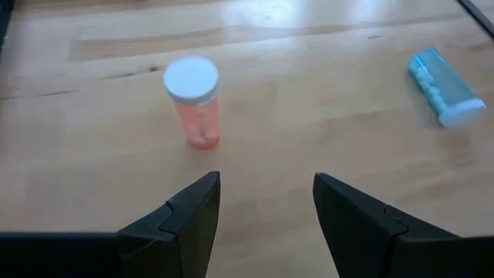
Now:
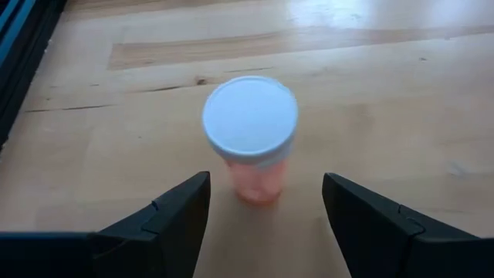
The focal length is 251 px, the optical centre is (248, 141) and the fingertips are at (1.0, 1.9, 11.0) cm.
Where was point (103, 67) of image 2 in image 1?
[65, 60]
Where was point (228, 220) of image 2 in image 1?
[185, 160]
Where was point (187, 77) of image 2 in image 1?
[141, 66]
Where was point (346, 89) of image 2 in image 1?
[262, 70]
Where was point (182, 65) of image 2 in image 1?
[136, 56]
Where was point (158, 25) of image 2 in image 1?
[112, 24]
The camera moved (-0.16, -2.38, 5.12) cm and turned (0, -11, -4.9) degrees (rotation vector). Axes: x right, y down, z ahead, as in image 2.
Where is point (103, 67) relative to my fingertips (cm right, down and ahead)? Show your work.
In image 1: (65, 60)
Lens distortion: small
With the camera's turn undone = (65, 60) rotated by (0, 11, 4.9) degrees = (137, 57)
Parallax in x = 137 - 103 = 34 px
Pixels from centre = 137 - 248 = -111 px
Depth = (focal length * move right - pixels from centre * move ahead) / parallax = (251 * (-0.16) - (-111) * 5.12) / 34 = (-40.16 - (-568.32)) / 34 = 528.16 / 34 = 15.5 cm
Right of the camera = (x - centre x) * depth / focal length = (103 - 248) * 15.5 / 251 = -9.0 cm
Down from the camera = (y - centre y) * depth / focal length = (67 - 141) * 15.5 / 251 = -4.6 cm
Offset = (right, down, depth) - fingertips = (-9.0, -4.6, 15.5) - (1.0, 1.9, 11.0) = (-10.0, -6.5, 4.5) cm
Between the fingers? no
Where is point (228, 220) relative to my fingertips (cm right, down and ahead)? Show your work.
In image 1: (185, 160)
Lens distortion: small
With the camera's turn undone = (185, 160) rotated by (0, 11, 4.9) degrees = (233, 156)
Parallax in y = 156 - 220 = -64 px
Pixels from centre = 156 - 141 = 15 px
Depth = (focal length * move down - pixels from centre * move ahead) / parallax = (251 * (-2.38) - 15 * 5.12) / (-64) = (-597.38 - 76.8) / (-64) = -674.18 / (-64) = 10.5 cm
Right of the camera = (x - centre x) * depth / focal length = (228 - 248) * 10.5 / 251 = -0.8 cm
Down from the camera = (y - centre y) * depth / focal length = (220 - 141) * 10.5 / 251 = 3.3 cm
Offset = (right, down, depth) - fingertips = (-0.8, 3.3, 10.5) - (1.0, 1.9, 11.0) = (-1.8, 1.4, -0.5) cm
Between the fingers? maybe
